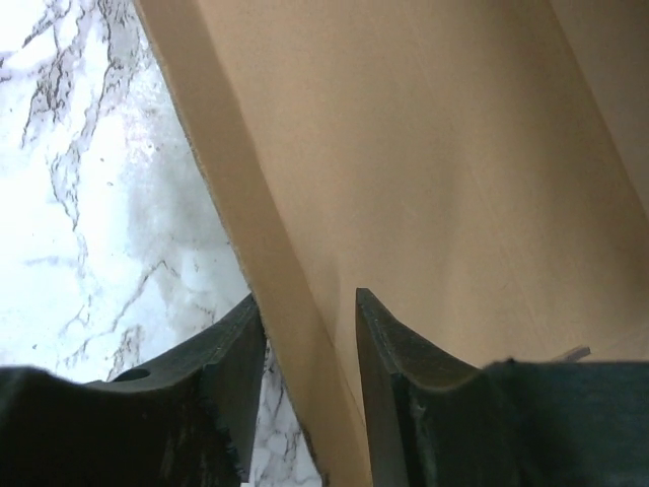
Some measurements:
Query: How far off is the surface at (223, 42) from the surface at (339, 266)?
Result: 11.8 cm
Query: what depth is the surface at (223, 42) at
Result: 18.3 cm
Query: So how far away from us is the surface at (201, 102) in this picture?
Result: 18.0 cm
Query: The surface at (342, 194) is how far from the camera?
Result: 19.1 cm
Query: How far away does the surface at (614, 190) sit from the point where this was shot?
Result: 21.2 cm
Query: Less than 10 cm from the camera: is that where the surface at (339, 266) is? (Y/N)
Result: N
